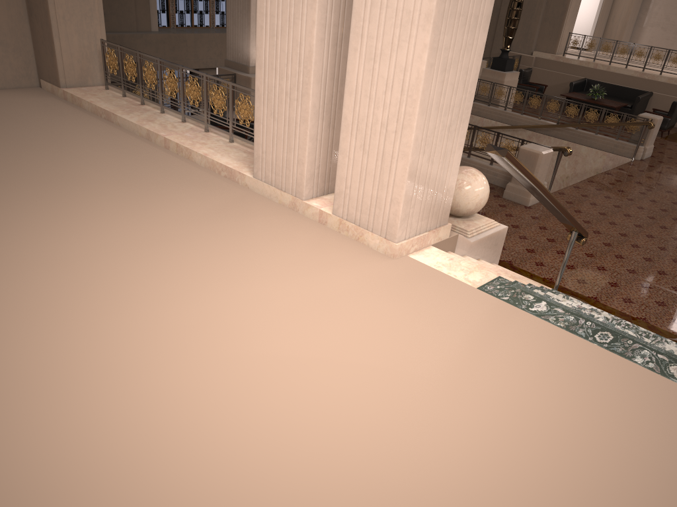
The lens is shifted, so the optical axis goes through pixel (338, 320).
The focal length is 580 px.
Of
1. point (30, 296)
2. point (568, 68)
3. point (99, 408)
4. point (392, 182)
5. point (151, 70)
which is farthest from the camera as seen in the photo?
point (568, 68)

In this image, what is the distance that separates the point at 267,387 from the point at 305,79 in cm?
273

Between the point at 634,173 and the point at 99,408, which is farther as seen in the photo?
the point at 634,173

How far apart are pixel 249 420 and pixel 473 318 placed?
1.77 metres

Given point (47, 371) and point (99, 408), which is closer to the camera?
point (99, 408)

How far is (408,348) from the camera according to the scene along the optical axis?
138 inches

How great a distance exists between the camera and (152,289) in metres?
3.81

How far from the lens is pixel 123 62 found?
733 centimetres

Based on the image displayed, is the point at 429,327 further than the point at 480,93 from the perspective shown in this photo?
No

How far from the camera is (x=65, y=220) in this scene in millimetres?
4568

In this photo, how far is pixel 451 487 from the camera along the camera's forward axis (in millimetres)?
2609

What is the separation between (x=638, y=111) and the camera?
1509cm

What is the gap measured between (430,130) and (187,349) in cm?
232

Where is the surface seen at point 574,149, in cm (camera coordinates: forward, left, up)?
(1259, -510, 370)

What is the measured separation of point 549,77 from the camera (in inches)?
666

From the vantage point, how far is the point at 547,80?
1697 centimetres

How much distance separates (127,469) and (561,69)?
58.3 ft

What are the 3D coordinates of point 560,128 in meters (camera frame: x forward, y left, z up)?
(12.71, -4.84, 4.19)

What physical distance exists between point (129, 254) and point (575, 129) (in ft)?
36.8

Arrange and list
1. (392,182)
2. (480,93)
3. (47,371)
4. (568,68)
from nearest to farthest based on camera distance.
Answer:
(47,371), (392,182), (480,93), (568,68)

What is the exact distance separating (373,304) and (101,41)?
6.03m

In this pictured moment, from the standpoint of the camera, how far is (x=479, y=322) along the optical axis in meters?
3.86

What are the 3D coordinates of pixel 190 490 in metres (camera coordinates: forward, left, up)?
(2.46, 0.62, -0.72)
